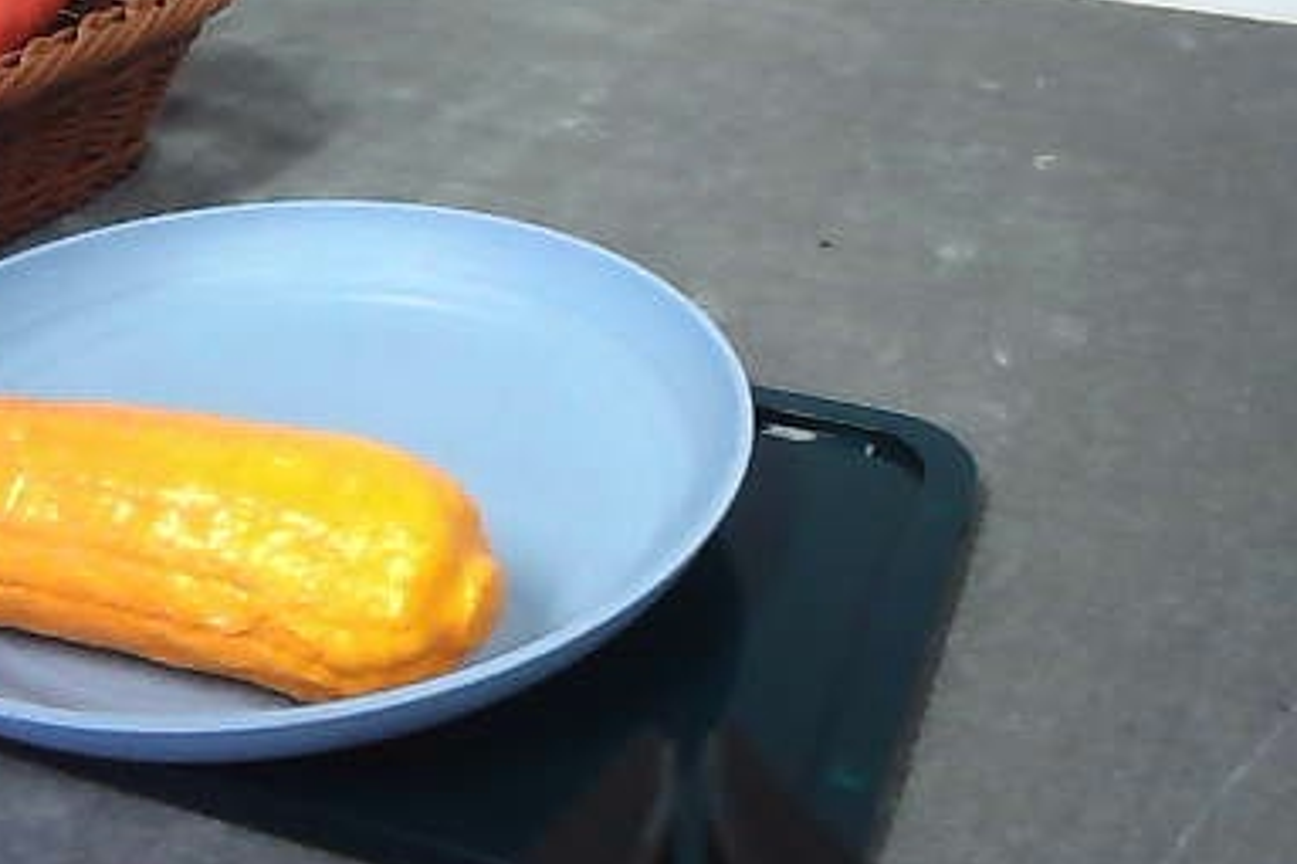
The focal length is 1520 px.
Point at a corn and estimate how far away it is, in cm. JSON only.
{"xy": [303, 564], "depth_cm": 26.1}
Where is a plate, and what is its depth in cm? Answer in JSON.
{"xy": [485, 343], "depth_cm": 39.0}
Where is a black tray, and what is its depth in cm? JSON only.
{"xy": [794, 635], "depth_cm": 31.2}
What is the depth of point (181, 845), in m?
0.27
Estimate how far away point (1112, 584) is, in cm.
33.6
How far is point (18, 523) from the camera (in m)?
0.27
